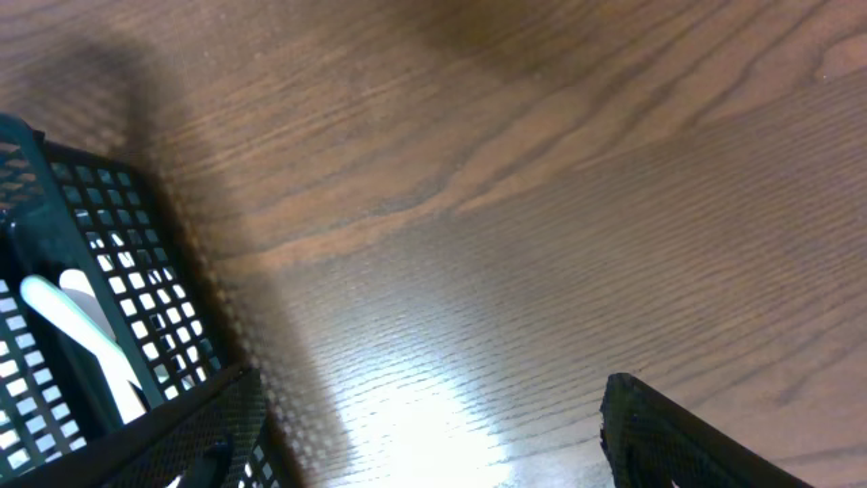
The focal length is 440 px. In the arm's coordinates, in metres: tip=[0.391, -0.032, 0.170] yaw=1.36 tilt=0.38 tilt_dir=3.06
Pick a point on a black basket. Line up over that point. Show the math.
Black basket: pixel (83, 218)
Spot straight below the gripper: (445, 282)
Offset right in the image ≈ -0.177 m
Offset up in the image ≈ 0.039 m
Image right, in the arm's axes = (cos(yaw), sin(yaw)) = (cos(1.36), sin(1.36)) = (0.209, 0.978)
Image up, in the arm's axes = (-sin(yaw), cos(yaw)) = (-0.978, 0.209)
Move = offset right · image right + offset up · image up = -0.177 · (0.209, 0.978) + 0.039 · (-0.978, 0.209) = (-0.075, -0.165) m
Target = tip + move = (0.391, -0.032) + (-0.075, -0.165) = (0.316, -0.197) m
Distance to move = √((-0.075)² + (-0.165)²) = 0.181 m
Lined up already (within 0.02 m)? 0.181 ≥ 0.02, so no
